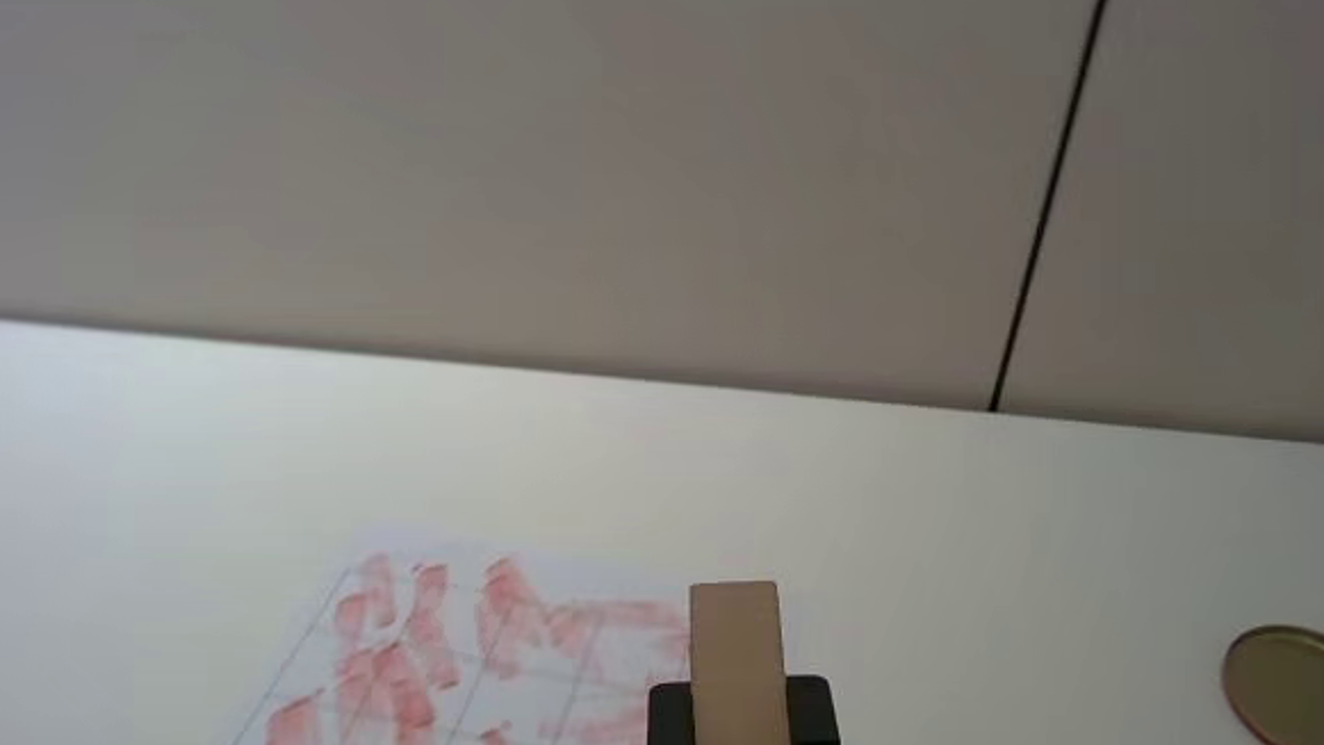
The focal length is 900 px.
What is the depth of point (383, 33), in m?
0.401
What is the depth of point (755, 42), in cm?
38.3
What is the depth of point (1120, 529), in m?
0.414
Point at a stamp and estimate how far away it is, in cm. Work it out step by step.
Location: (737, 705)
Endpoints: (694, 717), (787, 712)
Size in the image = √((787 − 694)² + (717 − 712)²) = 93 px
Actual size ≈ 1.7 cm
Distance from the camera = focal length × actual size / size in the image = 900 × 1.7 / 93 = 16.5 cm
